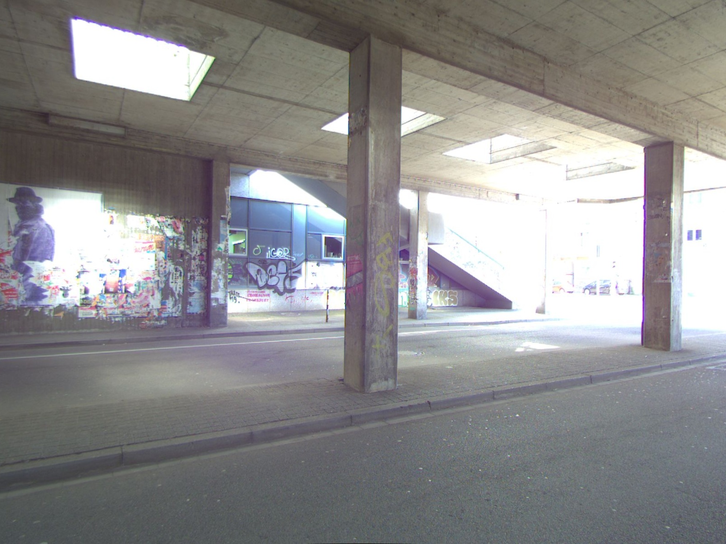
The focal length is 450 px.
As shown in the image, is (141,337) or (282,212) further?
(282,212)

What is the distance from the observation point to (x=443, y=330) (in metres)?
12.4

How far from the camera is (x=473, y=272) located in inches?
783

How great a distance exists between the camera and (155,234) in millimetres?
11697

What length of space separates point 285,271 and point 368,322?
12.5 metres

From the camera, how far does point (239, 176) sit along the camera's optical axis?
640 inches

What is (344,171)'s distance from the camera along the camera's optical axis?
555 cm

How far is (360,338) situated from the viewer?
5232 mm

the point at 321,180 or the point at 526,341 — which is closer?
the point at 526,341

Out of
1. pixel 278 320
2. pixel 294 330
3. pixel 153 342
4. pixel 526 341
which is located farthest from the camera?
pixel 278 320

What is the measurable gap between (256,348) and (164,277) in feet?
15.0

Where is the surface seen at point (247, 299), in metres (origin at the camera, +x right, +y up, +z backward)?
(-4.25, -0.98, -16.48)

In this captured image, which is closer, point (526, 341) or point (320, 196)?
point (526, 341)

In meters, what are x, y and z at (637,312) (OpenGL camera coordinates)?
(5.81, -0.81, -9.42)

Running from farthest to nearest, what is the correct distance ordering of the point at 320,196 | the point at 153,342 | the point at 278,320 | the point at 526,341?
1. the point at 320,196
2. the point at 278,320
3. the point at 526,341
4. the point at 153,342

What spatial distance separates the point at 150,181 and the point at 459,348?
8.77 meters

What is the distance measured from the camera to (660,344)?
8960mm

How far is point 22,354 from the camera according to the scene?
7.91 meters

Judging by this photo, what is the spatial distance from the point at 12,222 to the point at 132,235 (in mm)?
2424

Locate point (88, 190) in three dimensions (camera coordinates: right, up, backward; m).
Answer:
(-6.67, 1.90, -10.91)

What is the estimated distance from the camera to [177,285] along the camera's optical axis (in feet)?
39.2

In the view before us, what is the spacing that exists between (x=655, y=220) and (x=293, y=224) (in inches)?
473

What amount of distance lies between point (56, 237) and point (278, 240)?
25.2 ft
